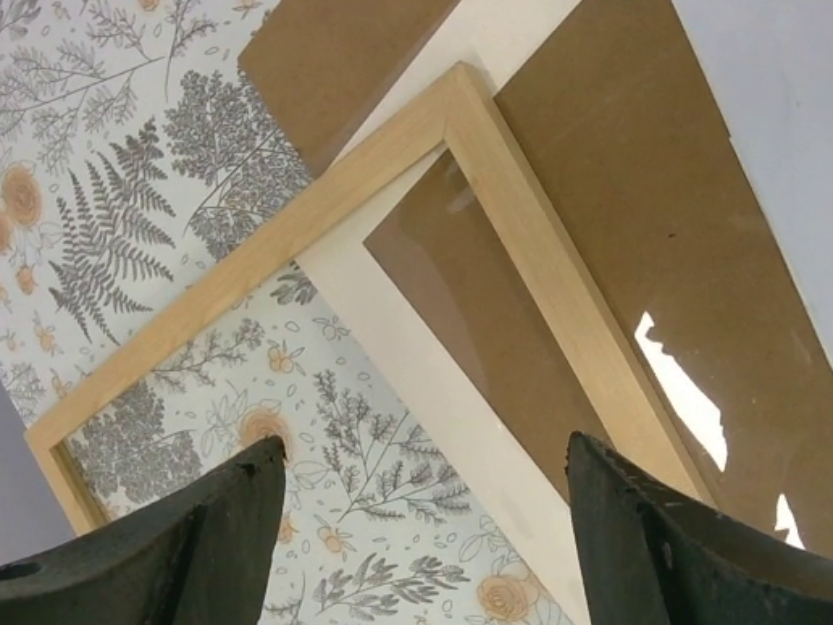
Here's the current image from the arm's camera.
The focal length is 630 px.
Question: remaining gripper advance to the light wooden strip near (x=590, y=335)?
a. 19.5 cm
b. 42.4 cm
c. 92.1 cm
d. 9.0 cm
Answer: d

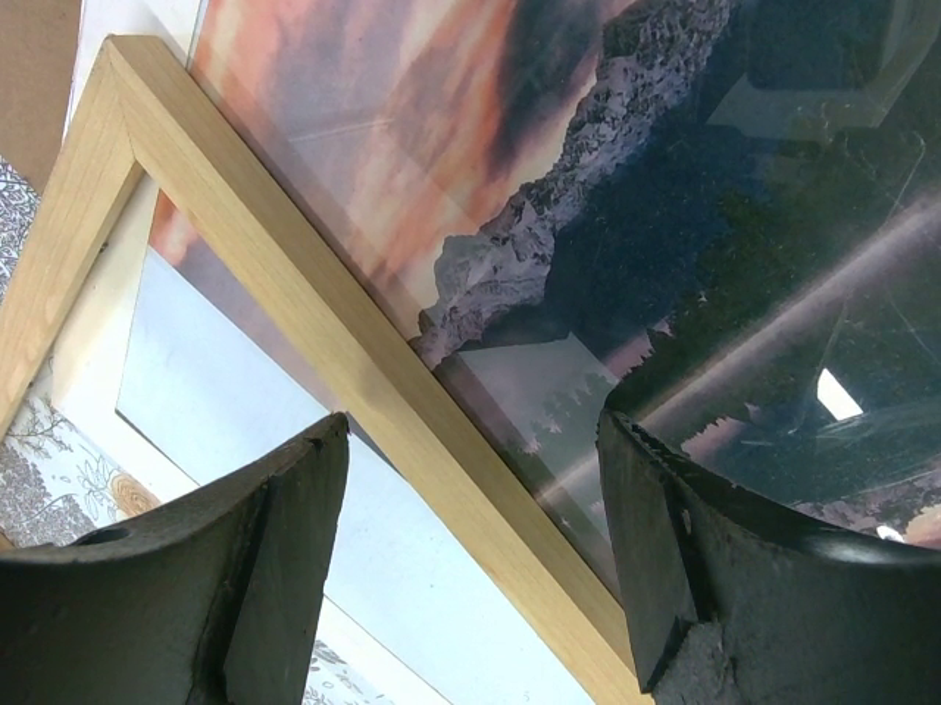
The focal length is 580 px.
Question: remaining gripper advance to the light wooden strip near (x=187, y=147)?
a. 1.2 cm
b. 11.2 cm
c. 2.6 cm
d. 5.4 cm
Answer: d

